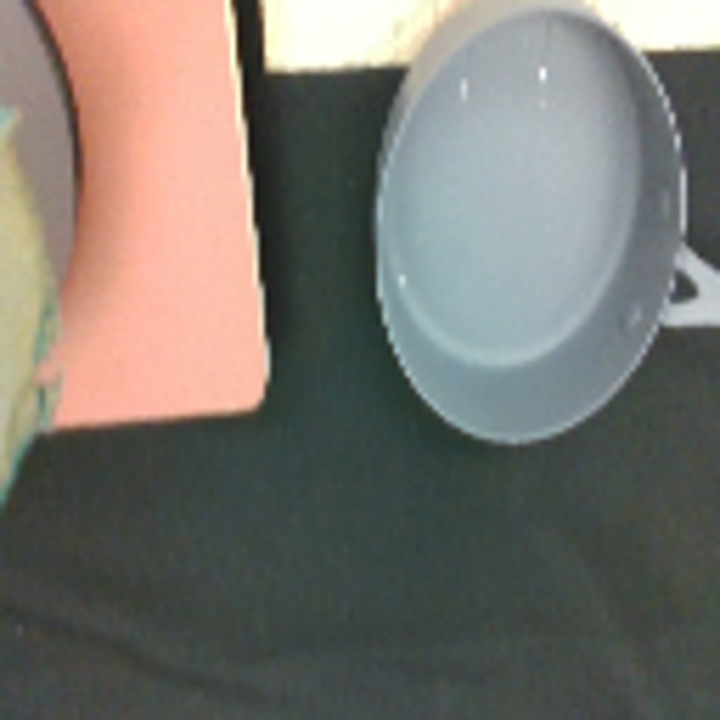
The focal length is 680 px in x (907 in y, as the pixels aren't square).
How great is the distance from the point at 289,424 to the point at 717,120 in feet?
0.666

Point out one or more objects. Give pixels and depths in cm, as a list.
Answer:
- saucepan [531, 210]: 28.6 cm

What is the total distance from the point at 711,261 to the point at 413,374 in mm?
134

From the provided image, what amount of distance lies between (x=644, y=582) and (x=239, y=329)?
22.3 cm

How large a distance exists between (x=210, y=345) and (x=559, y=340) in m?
0.149

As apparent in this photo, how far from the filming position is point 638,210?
11.06 inches

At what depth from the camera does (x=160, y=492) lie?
32.6 cm

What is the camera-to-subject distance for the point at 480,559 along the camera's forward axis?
34.0 cm

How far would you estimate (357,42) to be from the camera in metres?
0.266

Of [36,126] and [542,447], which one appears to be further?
[542,447]

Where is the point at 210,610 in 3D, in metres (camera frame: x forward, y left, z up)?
(0.347, 0.075, -0.092)

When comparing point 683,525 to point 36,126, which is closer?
point 36,126

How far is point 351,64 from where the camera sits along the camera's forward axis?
269mm

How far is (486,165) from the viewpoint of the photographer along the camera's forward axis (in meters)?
0.280

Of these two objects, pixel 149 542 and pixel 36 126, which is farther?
pixel 149 542

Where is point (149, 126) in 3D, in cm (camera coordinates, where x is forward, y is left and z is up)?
(24.7, 7.5, 6.5)

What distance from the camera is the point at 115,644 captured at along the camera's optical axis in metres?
0.352

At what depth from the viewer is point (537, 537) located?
33.6 cm
